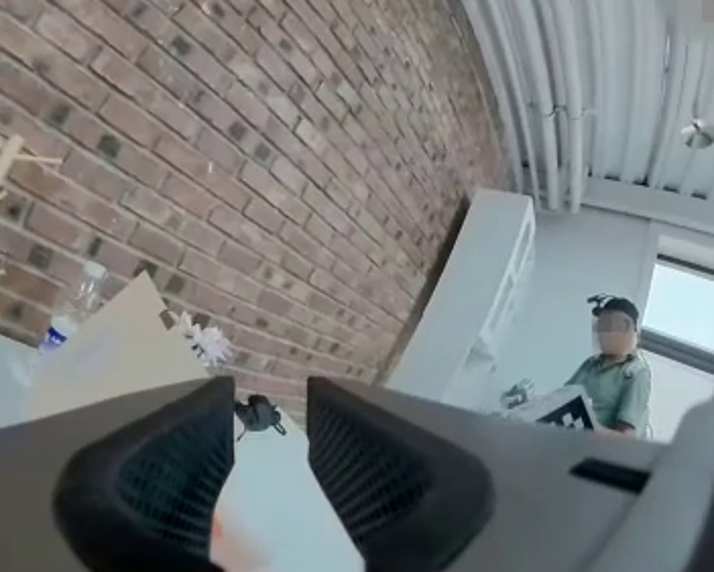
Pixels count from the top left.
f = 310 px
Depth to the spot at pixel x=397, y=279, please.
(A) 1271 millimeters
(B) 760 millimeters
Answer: (A)
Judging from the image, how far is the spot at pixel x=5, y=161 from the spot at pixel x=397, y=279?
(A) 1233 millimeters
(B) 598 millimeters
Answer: (A)
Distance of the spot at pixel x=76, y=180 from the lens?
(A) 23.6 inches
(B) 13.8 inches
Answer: (B)
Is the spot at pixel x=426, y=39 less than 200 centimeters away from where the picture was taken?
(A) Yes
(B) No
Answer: (A)
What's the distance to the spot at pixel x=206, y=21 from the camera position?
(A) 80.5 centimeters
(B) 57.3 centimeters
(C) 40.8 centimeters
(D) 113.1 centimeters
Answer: (C)
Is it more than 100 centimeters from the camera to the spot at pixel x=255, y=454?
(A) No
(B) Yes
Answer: (A)
